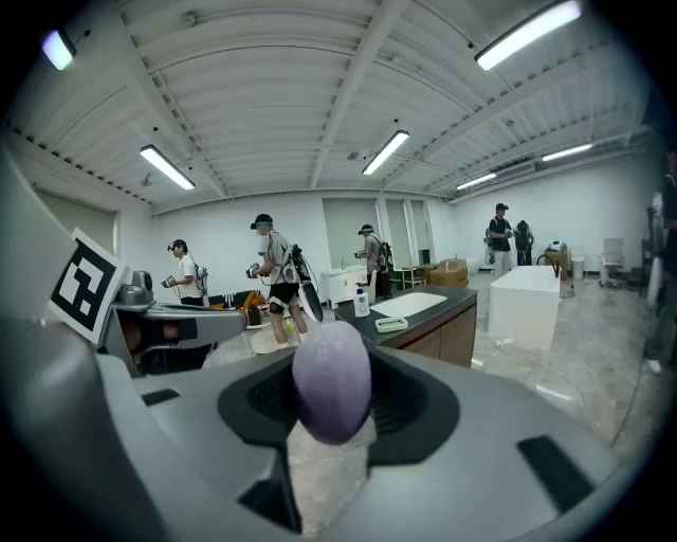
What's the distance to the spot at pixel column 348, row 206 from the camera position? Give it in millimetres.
Estimated at 3806 millimetres.
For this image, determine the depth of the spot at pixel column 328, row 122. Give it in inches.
Maybe 65.2 inches.
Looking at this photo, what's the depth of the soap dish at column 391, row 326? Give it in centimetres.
57.1 centimetres, roughly.
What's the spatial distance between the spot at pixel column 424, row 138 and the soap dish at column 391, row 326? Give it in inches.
roughly 119.9 inches
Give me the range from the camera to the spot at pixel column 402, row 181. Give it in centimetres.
Somewhere near 374.7 centimetres.
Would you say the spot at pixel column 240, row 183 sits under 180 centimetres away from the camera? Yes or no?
No.
